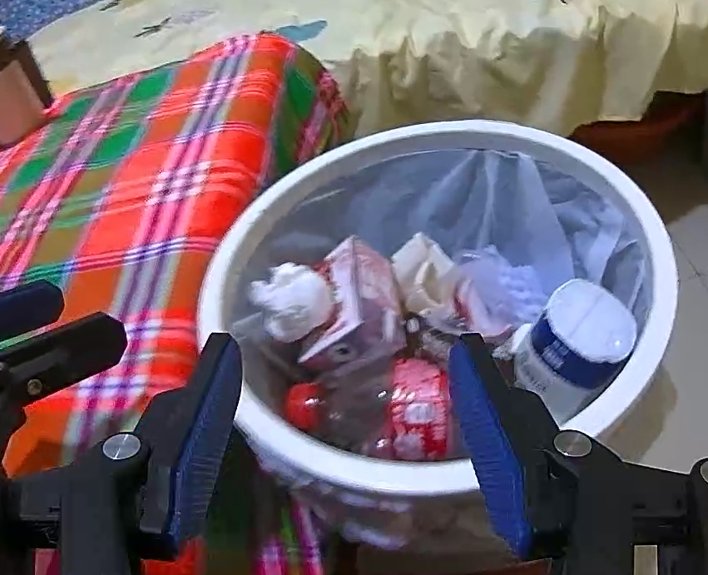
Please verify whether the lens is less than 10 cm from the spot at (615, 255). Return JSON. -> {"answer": false}
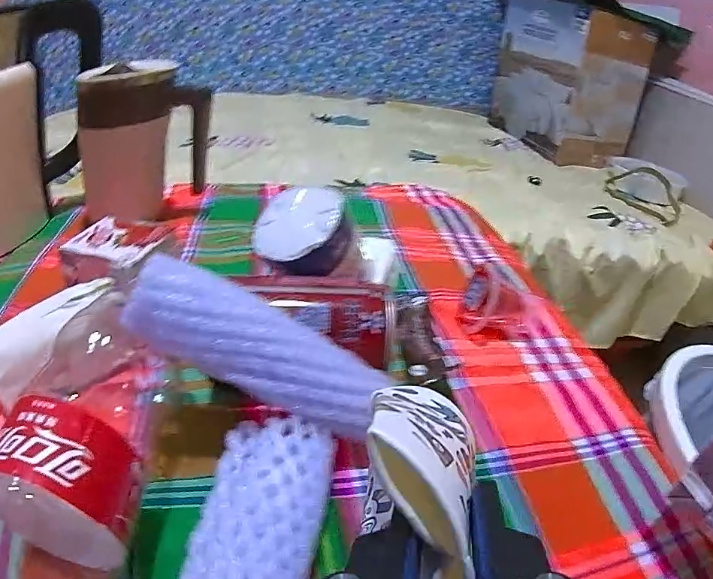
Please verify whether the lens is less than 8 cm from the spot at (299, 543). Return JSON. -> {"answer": false}
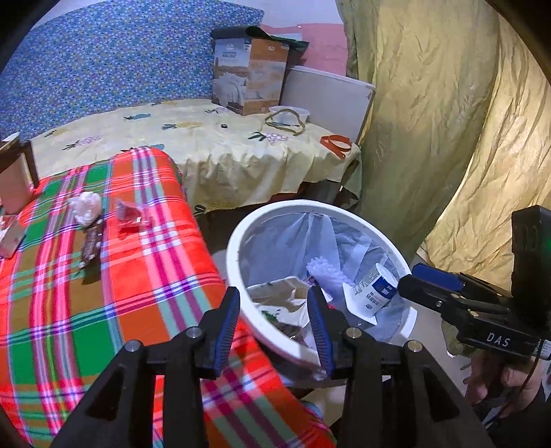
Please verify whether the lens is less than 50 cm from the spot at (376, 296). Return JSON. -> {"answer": true}
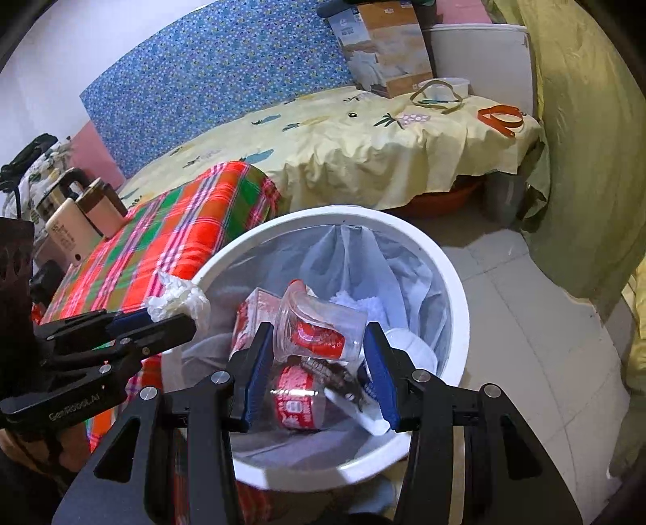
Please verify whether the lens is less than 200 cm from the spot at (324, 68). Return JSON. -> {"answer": true}
